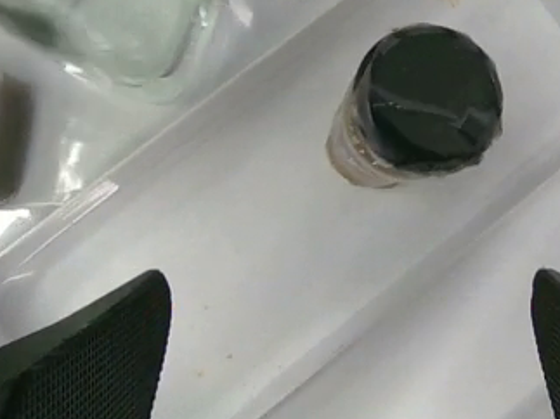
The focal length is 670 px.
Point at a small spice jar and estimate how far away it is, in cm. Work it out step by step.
Pixel: (420, 113)
Edges: (396, 30), (425, 176)
Size in pixels = sqrt((425 - 396)^2 + (176 - 30)^2) = 149 px
Real size ≈ 3.9 cm
Distance = focal length * real size / size in pixels = 670 * 3.9 / 149 = 17.5 cm
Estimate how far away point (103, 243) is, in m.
0.269
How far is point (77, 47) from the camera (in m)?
0.253
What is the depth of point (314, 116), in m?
0.280
